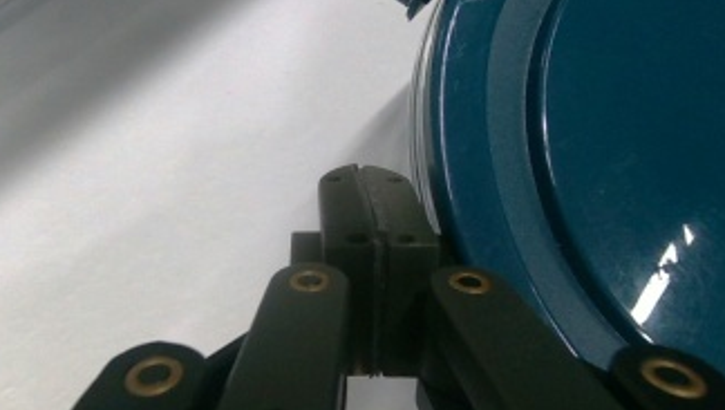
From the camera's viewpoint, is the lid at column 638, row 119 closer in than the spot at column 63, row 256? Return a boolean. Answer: True
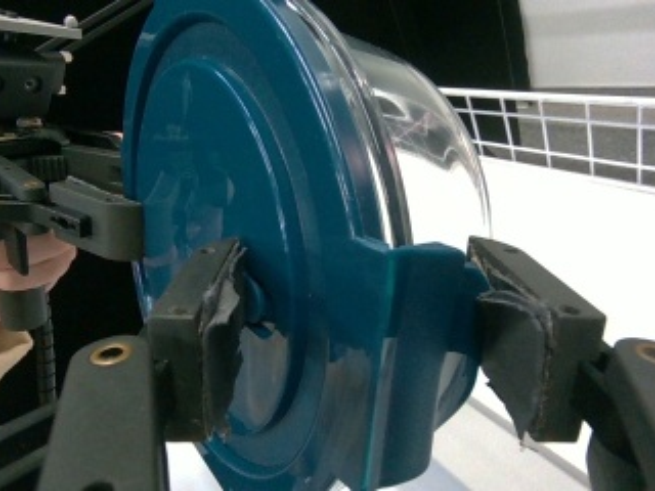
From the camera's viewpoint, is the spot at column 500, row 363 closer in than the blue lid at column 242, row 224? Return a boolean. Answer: True
